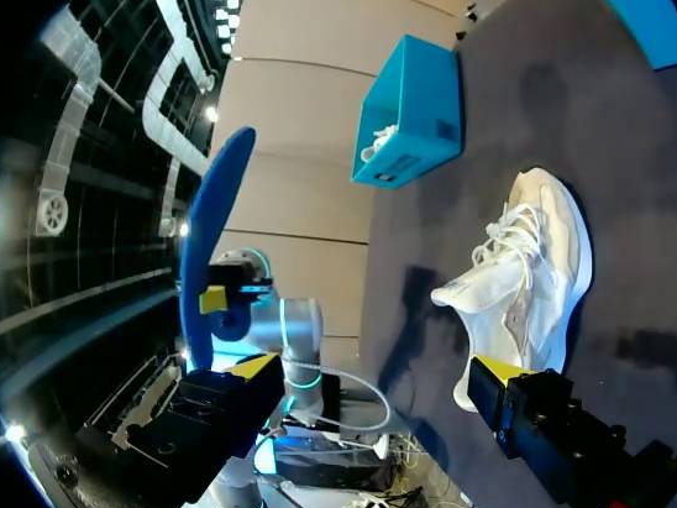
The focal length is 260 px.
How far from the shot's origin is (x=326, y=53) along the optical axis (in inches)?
65.79

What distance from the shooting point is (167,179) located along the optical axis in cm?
479.2

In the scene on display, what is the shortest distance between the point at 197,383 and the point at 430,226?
55.6 cm

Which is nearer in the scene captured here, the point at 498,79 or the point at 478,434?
the point at 478,434

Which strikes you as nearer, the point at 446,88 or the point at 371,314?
the point at 446,88

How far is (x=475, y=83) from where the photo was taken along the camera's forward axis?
394mm

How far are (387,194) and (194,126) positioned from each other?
21.466ft

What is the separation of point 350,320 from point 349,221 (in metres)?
0.80

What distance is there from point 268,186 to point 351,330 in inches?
52.95

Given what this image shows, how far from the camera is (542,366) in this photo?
0.609 feet

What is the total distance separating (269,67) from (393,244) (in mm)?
1913

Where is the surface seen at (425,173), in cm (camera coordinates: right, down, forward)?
(21.1, -20.2, 59.8)

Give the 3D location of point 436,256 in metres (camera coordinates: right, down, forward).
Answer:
(0.206, 0.004, 0.520)

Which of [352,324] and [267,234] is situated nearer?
[267,234]

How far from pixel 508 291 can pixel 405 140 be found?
0.36 meters

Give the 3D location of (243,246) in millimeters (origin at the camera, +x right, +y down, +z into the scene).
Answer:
(-731, -61, 1913)

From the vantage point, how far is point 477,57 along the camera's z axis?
376 mm

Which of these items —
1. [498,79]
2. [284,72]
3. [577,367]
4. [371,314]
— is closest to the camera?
[577,367]

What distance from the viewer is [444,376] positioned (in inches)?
16.96

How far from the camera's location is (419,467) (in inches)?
61.66

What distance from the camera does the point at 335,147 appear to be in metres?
1.96

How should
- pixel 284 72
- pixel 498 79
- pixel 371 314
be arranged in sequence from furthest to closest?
pixel 284 72
pixel 371 314
pixel 498 79

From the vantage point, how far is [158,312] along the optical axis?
525.6cm
